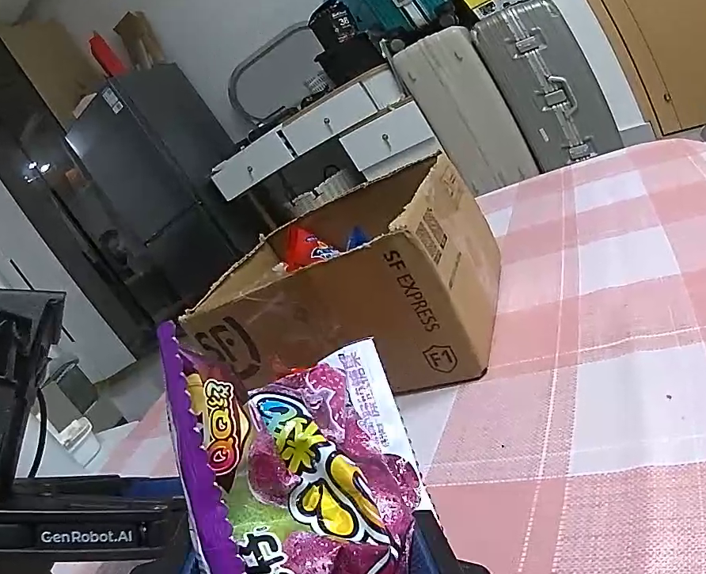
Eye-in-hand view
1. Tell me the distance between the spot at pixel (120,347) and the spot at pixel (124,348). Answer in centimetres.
~4.1 cm.
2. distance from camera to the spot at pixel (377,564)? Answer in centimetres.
~9.2 cm.
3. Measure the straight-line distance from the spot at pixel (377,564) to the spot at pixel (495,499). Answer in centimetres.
~11.6 cm.
